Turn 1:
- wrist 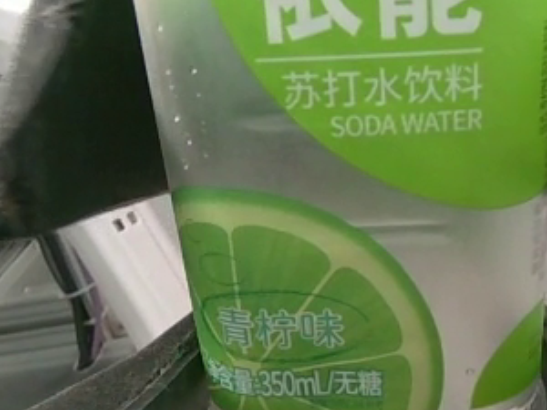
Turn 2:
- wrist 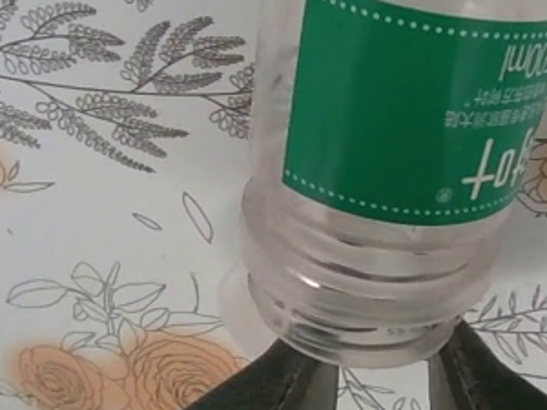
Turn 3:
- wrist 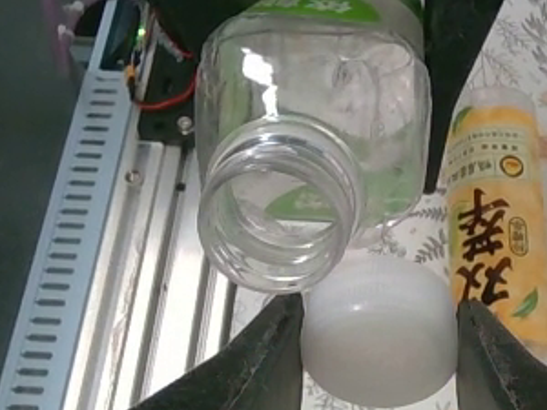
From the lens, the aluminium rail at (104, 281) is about 0.488 m away.
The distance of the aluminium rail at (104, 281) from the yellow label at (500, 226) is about 0.256 m.
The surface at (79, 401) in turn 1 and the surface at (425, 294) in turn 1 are 0.047 m apart.
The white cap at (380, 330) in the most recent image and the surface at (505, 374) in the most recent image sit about 0.040 m from each other.
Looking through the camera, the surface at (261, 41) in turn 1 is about 0.087 m away.
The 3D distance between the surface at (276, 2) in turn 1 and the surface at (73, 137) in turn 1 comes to 0.033 m.
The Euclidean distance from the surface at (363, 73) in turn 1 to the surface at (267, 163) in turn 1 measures 0.017 m.
